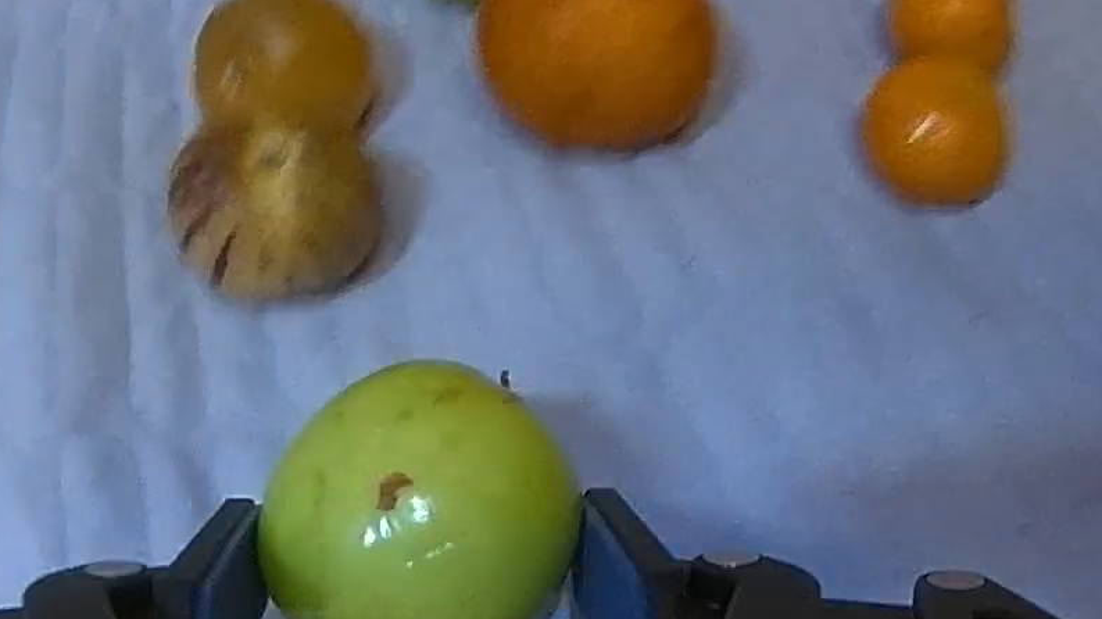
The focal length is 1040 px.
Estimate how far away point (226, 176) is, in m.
0.20
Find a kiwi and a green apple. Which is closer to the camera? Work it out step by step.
Kiwi: pixel (271, 210), depth ≈ 19.6 cm
Green apple: pixel (425, 511), depth ≈ 12.1 cm
Compare the depths: 12.1 < 19.6
Closer to the camera: green apple
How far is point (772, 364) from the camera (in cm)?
19.9
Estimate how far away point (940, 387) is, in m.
0.19
